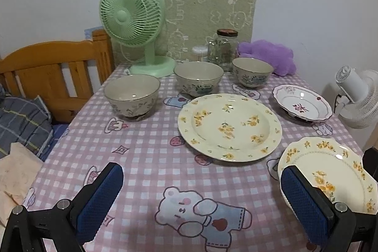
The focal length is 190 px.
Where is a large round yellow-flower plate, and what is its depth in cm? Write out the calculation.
Location: (229, 126)
Edges: (177, 120), (282, 134)
Size in pixels = √((282 − 177)² + (134 − 120)²) = 106 px
True size ≈ 20.3 cm
Distance = focal length × true size / size in pixels = 190 × 20.3 / 106 = 36.4 cm
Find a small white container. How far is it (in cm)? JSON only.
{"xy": [200, 52], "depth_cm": 61.1}
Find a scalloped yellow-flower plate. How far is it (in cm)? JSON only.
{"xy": [329, 173], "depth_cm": 28.2}
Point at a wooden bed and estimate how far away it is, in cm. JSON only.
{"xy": [51, 76], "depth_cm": 71.2}
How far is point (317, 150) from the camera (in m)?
0.32
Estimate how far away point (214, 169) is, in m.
0.31
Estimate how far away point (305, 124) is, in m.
0.42
